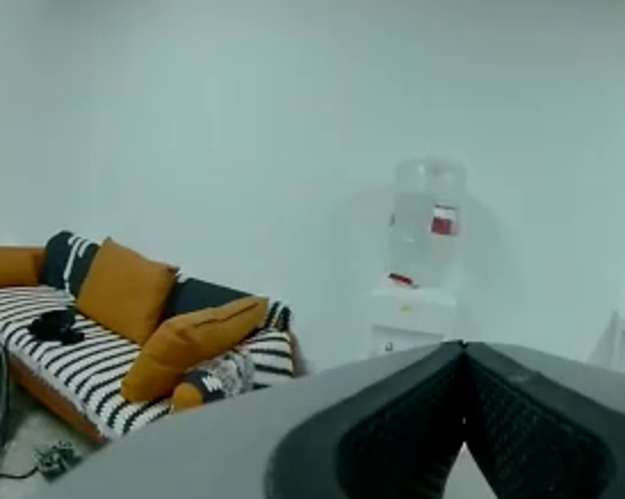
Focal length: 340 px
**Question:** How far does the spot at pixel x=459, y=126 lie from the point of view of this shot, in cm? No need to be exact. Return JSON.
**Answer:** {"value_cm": 132}

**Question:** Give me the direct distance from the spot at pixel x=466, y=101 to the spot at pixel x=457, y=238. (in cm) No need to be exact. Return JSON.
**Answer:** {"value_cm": 65}

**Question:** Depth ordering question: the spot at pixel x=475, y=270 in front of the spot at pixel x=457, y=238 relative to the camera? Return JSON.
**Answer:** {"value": false}

